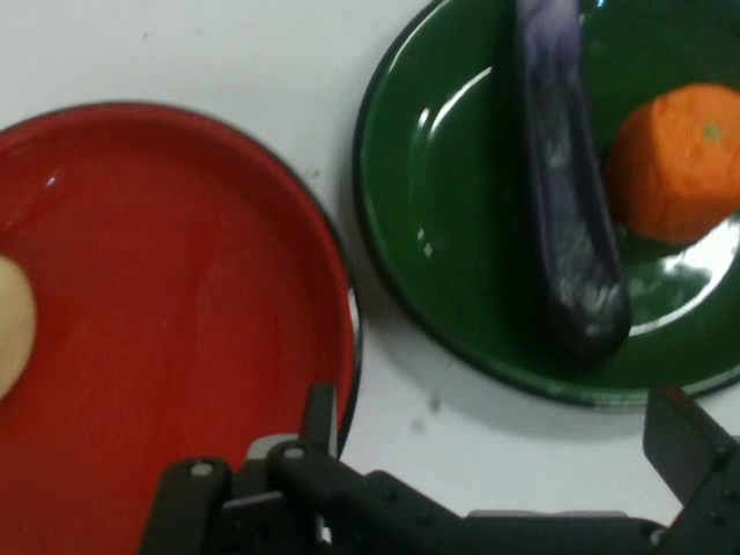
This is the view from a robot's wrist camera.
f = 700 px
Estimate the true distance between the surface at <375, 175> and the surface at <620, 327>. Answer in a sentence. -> The 3D distance between the surface at <375, 175> and the surface at <620, 327> comes to 12.6 centimetres.
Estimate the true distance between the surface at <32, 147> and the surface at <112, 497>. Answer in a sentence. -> The 3D distance between the surface at <32, 147> and the surface at <112, 497> comes to 17.1 centimetres.
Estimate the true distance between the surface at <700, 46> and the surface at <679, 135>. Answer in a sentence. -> The 3D distance between the surface at <700, 46> and the surface at <679, 135> comes to 8.9 centimetres.
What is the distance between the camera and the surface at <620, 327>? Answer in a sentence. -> The camera sees the surface at <620, 327> at a depth of 28.7 centimetres.
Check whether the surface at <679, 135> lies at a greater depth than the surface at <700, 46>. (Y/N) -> N
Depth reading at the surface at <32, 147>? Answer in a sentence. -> From the lens, the surface at <32, 147> is about 34.2 centimetres away.
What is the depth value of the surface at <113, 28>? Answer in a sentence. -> The depth of the surface at <113, 28> is 39.4 centimetres.
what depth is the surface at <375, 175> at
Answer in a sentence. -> From where the picture was taken, the surface at <375, 175> is about 32.3 centimetres away.
